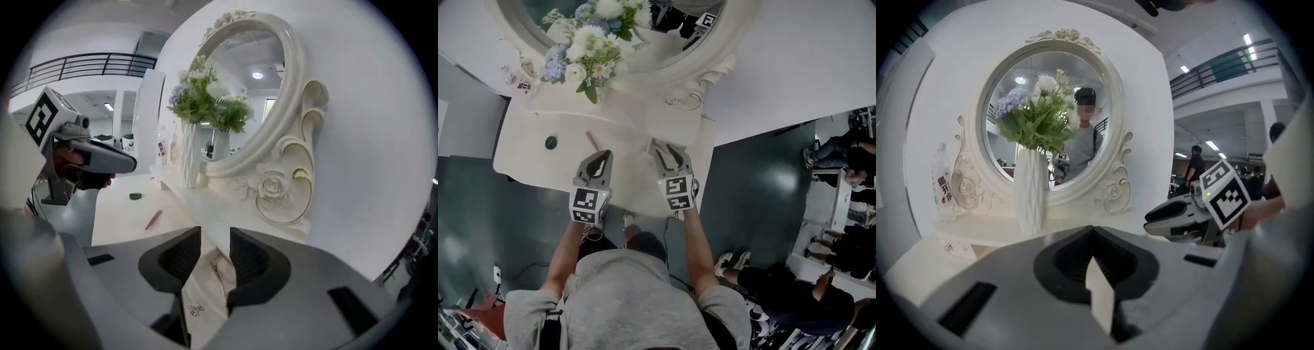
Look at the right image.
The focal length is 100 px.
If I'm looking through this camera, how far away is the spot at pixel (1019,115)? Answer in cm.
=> Looks like 16.7 cm.
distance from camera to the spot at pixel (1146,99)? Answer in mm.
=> I'd estimate 402 mm.
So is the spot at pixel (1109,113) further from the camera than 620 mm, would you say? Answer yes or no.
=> No.
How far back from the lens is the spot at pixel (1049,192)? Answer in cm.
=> Around 29.1 cm.
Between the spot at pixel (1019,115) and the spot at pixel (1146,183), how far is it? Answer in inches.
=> About 20.4 in apart.
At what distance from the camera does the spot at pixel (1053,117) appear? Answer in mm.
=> 191 mm or so.
